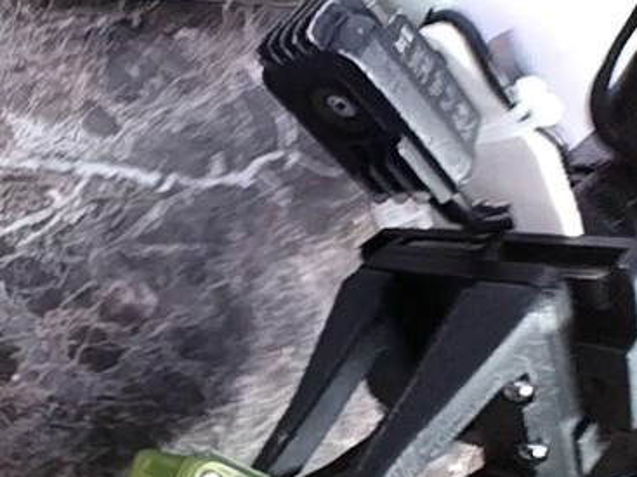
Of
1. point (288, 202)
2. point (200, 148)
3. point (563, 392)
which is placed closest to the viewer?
point (563, 392)

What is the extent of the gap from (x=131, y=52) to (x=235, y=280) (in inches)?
4.04

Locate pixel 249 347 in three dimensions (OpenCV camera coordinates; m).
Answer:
(-0.027, 0.043, 0.229)

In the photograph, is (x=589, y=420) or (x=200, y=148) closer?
(x=589, y=420)

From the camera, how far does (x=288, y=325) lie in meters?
0.254

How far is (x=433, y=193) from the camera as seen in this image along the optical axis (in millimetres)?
138

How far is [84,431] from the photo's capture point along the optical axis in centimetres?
16.0

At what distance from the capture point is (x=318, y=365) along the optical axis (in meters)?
0.159

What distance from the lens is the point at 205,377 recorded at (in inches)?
8.13

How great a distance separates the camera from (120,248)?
0.635 feet

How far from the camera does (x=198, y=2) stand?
278 mm

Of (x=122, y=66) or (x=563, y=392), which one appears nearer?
(x=563, y=392)

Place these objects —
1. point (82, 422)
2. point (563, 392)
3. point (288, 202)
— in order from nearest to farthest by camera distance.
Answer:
1. point (563, 392)
2. point (82, 422)
3. point (288, 202)

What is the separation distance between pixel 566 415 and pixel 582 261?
4.0 cm

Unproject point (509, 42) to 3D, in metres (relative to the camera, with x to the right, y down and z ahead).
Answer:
(0.125, -0.124, 0.358)

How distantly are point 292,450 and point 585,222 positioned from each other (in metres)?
0.112

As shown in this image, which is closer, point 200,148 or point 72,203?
point 72,203

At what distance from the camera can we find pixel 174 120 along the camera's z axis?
0.236 m

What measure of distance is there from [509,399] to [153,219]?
5.37 inches

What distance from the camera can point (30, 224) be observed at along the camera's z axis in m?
0.167

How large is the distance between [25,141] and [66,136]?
0.017 metres

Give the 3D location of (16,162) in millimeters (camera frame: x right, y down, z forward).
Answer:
(-94, -24, 169)

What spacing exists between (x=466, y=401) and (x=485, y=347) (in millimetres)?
13
